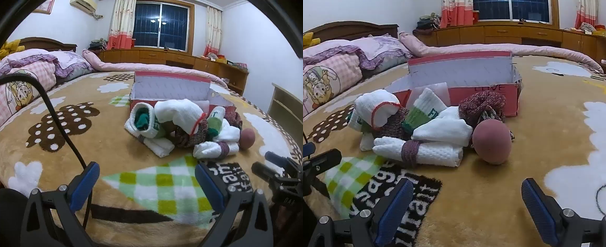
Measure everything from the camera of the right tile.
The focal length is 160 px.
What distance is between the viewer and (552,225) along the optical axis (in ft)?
0.183

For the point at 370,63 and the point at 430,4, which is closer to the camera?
the point at 370,63

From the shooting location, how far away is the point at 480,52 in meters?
0.348

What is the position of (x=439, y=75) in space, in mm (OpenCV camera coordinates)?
(-41, -125, 407)

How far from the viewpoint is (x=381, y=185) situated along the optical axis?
6.17 inches

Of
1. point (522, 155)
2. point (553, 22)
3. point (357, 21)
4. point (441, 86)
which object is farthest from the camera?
point (553, 22)

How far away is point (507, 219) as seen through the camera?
4.13 inches

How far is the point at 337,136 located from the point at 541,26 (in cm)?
247.1

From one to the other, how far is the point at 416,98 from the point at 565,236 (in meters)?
0.250

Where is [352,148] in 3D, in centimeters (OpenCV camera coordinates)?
(-17.6, 3.9, 23.3)

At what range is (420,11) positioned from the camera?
239.0 centimetres

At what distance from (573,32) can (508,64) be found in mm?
2164

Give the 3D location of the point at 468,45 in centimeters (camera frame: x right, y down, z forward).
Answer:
(11.0, -66.1, 125.4)

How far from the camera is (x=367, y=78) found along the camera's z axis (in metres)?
0.942

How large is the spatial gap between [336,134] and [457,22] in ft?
8.144

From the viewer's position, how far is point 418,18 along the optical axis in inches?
93.20

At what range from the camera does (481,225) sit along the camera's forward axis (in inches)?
4.14

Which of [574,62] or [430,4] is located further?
[430,4]

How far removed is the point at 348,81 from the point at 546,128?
1002mm

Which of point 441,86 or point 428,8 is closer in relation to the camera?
point 441,86

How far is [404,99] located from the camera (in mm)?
272

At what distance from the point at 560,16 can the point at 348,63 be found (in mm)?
2815

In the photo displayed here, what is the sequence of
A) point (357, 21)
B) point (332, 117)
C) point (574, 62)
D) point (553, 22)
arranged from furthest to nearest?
point (553, 22), point (357, 21), point (574, 62), point (332, 117)
